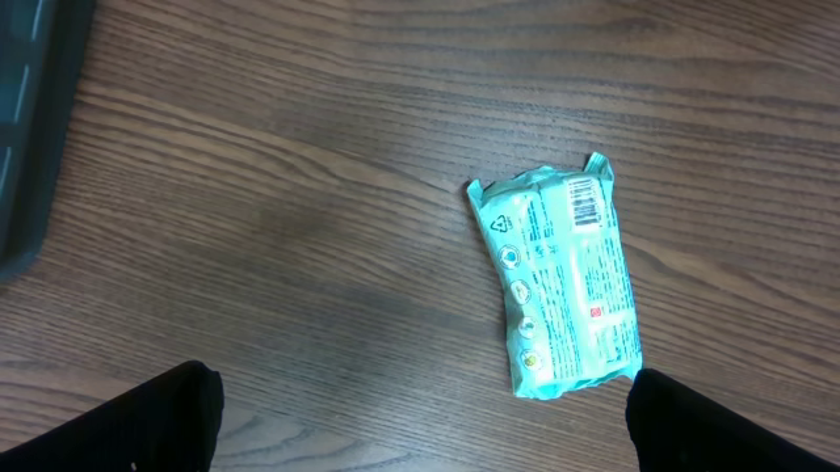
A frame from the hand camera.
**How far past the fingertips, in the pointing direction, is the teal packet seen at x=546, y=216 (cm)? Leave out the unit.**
13

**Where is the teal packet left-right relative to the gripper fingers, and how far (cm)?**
right 7

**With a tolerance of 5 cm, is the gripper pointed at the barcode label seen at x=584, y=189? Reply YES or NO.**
NO.

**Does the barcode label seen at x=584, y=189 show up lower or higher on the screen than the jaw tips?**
Higher.

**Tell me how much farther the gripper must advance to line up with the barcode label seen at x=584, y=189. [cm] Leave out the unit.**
14

